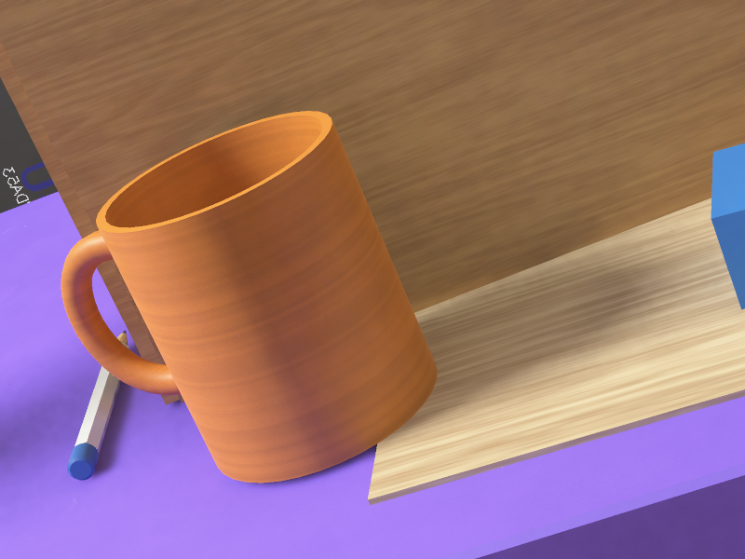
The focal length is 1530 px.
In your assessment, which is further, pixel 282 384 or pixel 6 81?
pixel 6 81

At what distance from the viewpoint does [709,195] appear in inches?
20.39

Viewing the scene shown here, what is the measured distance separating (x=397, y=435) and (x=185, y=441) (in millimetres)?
92

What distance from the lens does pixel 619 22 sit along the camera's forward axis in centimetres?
49.5

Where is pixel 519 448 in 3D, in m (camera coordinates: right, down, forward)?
(0.040, 0.046, 0.418)

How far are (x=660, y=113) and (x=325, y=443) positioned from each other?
0.161 m

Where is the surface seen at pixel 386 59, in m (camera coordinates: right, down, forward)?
(0.005, -0.071, 0.496)

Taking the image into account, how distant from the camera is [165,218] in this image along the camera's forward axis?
48.6cm

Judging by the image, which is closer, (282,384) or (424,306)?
(282,384)

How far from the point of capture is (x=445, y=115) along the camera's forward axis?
0.504 metres

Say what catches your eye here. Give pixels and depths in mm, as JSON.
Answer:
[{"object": "mug", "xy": [260, 299], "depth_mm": 430}]

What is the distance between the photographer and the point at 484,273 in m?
0.524

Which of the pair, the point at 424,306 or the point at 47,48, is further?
the point at 424,306

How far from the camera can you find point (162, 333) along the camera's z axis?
1.472 feet

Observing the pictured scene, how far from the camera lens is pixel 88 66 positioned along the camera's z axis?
1.614 ft

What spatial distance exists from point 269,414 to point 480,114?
12.8 cm

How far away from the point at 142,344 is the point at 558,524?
0.654 feet

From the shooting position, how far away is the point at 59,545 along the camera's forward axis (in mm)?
478
